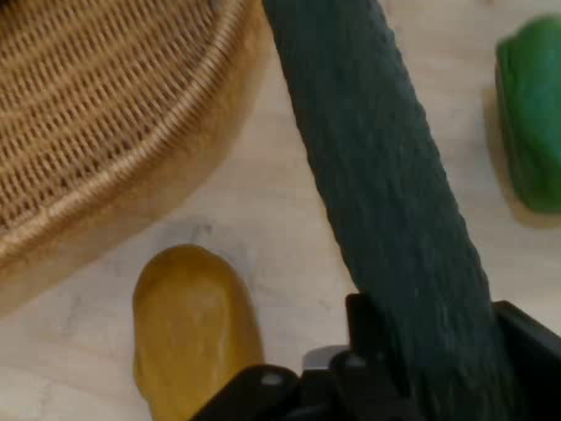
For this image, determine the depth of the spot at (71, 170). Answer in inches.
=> Approx. 16.7 inches.
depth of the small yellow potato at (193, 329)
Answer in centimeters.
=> Approx. 33.8 centimeters.
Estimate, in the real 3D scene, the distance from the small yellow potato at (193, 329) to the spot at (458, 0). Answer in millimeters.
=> Approx. 209 millimeters.
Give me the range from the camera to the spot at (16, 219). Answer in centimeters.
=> Approx. 42.9 centimeters.
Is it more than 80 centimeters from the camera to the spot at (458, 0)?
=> No.
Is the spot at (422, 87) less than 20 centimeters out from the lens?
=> No.
